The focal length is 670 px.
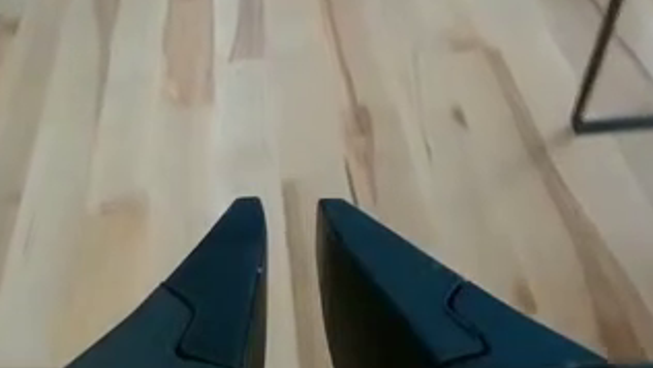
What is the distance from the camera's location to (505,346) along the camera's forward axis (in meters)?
0.067

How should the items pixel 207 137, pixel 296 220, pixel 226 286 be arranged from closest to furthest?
pixel 226 286 → pixel 296 220 → pixel 207 137

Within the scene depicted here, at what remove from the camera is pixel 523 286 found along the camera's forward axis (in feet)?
1.302

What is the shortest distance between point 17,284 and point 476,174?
296mm

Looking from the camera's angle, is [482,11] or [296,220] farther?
[482,11]

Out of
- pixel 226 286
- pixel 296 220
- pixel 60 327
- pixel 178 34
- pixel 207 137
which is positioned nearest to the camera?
pixel 226 286

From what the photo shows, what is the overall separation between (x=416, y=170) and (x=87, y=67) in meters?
0.277

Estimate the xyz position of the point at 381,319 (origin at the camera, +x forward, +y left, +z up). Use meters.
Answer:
(0.079, -0.006, -0.015)

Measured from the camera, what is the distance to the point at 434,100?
49.4 cm

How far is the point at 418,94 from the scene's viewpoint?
0.499m

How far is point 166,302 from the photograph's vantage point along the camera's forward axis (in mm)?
71

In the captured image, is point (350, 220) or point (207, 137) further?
point (207, 137)

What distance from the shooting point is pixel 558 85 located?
19.72 inches

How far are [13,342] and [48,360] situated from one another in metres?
0.026

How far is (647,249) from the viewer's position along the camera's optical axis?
413 mm

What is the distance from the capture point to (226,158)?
461mm

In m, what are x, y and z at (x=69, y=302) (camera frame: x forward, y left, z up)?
(0.390, 0.153, -0.070)

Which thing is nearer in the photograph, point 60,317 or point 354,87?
point 60,317

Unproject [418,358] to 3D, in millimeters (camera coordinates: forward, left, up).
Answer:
(70, -9, -17)

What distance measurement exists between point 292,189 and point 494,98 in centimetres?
16.4

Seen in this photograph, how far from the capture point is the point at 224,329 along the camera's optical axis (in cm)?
6.6

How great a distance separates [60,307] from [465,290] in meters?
0.359
